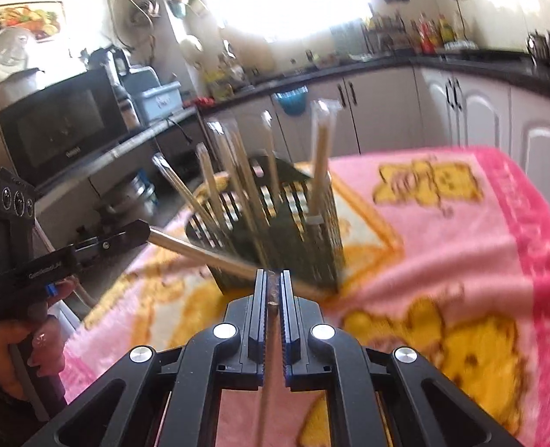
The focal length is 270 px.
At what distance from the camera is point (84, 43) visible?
37.32 inches

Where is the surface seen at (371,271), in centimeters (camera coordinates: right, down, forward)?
(12.1, 6.1, 31.7)

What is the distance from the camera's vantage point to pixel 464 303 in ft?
0.726

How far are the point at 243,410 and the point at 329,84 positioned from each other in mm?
1447

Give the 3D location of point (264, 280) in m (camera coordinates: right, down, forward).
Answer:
(-0.005, 0.025, 0.116)

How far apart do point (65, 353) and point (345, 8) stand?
7.578 feet

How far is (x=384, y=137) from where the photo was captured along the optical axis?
1.407 meters

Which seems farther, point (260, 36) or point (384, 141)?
point (260, 36)

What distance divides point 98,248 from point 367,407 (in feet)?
0.636

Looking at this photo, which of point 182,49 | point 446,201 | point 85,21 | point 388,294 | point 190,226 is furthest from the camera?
point 182,49

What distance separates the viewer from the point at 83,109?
1.934 feet

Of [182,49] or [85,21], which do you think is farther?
[182,49]

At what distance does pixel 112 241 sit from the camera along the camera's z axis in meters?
0.179

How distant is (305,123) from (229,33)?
1.004 meters

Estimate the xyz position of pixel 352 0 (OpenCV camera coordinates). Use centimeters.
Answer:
(58.0, -163.7, 140.2)

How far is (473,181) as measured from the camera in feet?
1.281

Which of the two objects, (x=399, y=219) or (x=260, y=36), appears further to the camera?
(x=260, y=36)

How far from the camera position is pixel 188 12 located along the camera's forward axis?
1497 mm

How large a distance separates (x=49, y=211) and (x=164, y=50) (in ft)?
4.330

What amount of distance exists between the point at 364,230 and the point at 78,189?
1209 millimetres

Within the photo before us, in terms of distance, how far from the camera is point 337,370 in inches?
2.44

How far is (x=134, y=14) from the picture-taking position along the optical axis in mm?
1175

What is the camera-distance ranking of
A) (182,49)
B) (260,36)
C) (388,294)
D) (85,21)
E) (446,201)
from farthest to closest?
(260,36) > (182,49) > (85,21) > (446,201) > (388,294)
